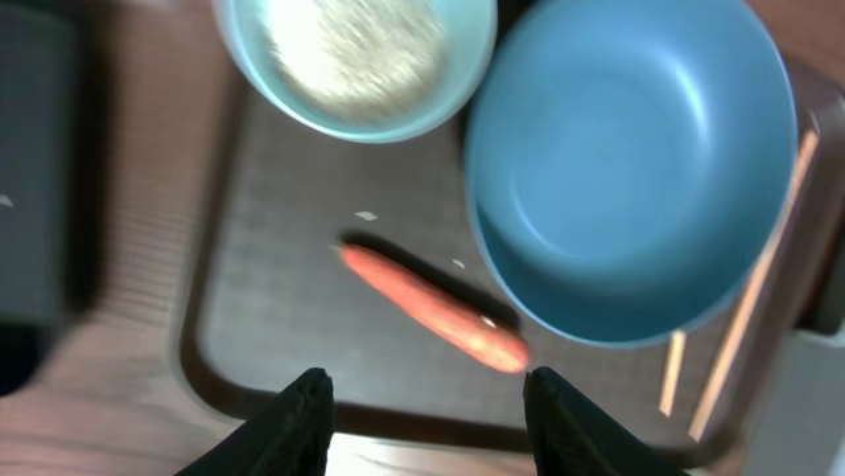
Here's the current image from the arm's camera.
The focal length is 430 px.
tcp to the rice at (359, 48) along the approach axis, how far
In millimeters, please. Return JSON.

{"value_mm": 169}

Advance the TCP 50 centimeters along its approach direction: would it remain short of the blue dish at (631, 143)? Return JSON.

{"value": false}

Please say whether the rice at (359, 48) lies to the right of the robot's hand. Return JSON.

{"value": false}

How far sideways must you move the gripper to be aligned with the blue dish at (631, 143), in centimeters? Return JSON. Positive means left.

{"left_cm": -13.3}

